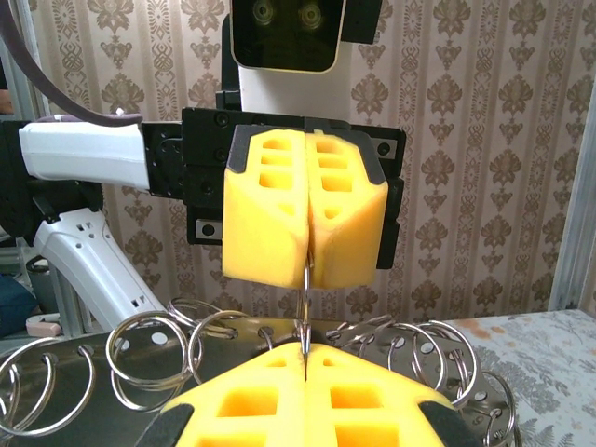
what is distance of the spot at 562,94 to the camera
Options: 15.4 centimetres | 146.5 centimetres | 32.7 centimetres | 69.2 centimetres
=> 69.2 centimetres
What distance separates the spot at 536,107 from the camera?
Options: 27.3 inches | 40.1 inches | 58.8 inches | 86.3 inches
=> 27.3 inches
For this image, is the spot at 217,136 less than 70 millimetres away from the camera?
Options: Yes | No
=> No
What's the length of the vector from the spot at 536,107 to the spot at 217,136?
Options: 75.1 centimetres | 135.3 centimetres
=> 75.1 centimetres
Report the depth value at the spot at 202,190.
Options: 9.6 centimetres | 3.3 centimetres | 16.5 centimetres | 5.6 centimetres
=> 16.5 centimetres
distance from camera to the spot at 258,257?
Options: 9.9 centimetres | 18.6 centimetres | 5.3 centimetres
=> 9.9 centimetres
